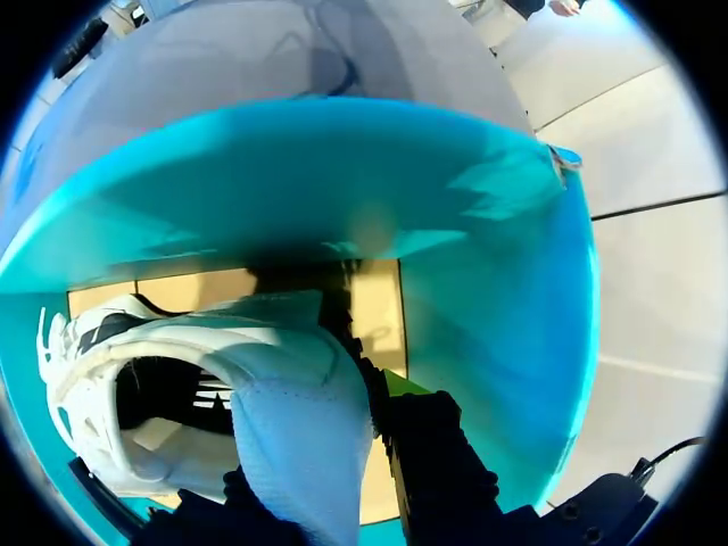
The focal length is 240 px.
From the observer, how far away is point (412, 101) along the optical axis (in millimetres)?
185

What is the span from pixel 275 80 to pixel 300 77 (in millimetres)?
25

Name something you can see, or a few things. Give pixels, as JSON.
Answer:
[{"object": "shoe", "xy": [171, 377]}]

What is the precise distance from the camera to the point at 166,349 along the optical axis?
0.230 ft

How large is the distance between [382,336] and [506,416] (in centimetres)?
10.9

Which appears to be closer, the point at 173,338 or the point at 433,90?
the point at 173,338

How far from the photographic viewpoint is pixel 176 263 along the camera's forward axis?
10.8cm

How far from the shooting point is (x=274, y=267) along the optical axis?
155 millimetres

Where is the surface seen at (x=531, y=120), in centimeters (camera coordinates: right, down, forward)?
(26.3, -24.6, 24.1)

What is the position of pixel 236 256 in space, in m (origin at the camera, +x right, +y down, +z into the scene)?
(-0.066, -0.012, 0.114)

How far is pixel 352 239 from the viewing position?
10.8cm

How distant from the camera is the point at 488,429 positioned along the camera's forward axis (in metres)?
0.075

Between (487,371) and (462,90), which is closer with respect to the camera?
(487,371)

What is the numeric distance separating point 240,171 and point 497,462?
129 millimetres

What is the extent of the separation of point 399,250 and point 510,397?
100 mm

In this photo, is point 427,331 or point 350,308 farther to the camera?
point 350,308

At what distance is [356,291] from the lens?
0.165m

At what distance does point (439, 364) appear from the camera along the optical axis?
121 millimetres
